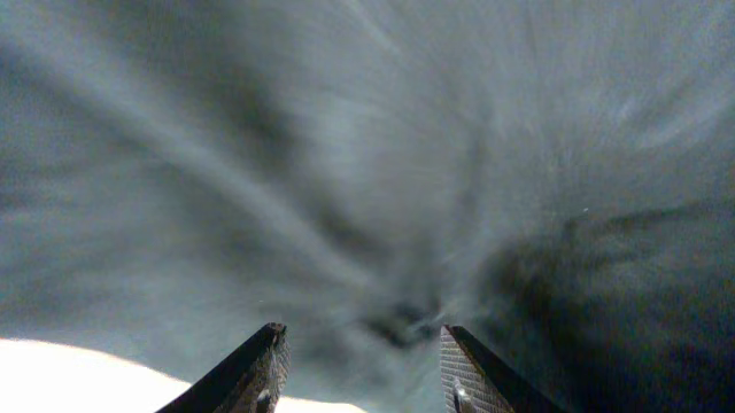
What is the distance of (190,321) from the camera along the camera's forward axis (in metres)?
0.178

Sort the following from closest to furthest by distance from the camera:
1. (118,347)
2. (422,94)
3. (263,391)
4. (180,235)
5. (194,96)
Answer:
(263,391), (422,94), (194,96), (180,235), (118,347)

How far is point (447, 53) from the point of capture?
0.095 meters

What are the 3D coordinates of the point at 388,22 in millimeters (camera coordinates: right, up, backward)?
(6, 47, -96)

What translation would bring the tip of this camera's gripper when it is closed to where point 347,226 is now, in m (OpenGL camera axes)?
(-0.006, 0.028, -0.033)

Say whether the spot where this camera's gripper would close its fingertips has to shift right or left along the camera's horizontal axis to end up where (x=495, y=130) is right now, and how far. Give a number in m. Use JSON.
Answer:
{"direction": "right", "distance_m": 0.036}

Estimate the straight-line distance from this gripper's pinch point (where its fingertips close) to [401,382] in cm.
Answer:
7.5

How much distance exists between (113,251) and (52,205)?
0.111ft

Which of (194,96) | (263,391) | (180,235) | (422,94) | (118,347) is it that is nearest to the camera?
(263,391)

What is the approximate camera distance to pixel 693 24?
8.0 centimetres

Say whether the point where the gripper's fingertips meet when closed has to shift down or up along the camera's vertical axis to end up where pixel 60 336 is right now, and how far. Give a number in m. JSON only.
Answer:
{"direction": "down", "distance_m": 0.044}

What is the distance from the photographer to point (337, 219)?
0.420ft

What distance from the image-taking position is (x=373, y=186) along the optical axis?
4.65 inches

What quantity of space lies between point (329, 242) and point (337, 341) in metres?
0.049

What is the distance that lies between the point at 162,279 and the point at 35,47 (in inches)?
3.95

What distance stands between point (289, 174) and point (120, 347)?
0.165m

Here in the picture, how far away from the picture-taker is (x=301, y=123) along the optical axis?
115mm

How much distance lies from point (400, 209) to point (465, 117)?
3.5cm

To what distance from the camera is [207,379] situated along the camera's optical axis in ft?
0.209

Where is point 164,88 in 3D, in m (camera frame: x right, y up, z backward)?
(-0.066, 0.039, -0.123)

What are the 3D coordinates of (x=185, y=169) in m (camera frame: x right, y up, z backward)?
(-0.066, 0.013, -0.136)

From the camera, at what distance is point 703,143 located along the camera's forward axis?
8.9 centimetres

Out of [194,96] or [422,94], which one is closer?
[422,94]

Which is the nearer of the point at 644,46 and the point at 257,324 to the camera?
the point at 644,46

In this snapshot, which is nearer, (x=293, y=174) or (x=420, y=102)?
(x=420, y=102)

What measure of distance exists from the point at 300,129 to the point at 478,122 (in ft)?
0.174

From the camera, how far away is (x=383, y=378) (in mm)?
158
